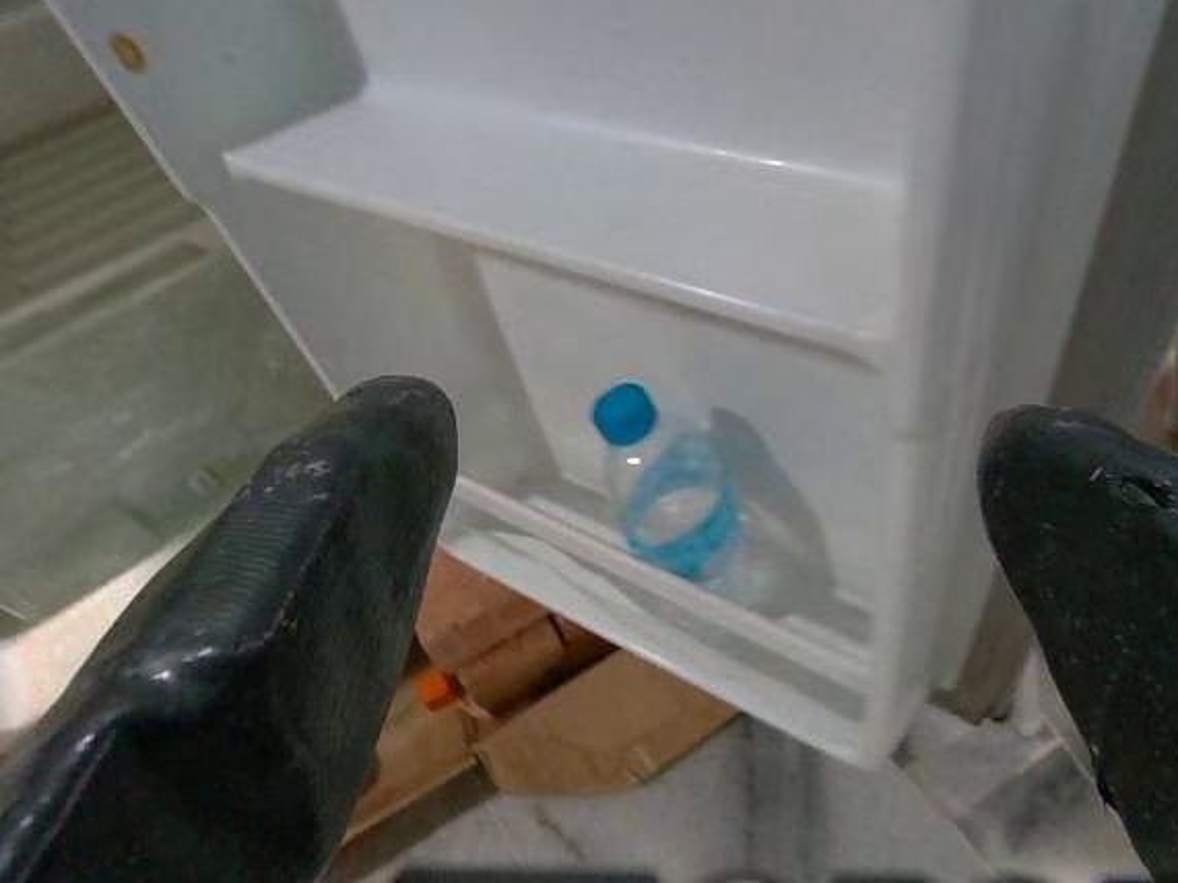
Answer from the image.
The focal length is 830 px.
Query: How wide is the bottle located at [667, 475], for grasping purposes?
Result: 6.1 cm
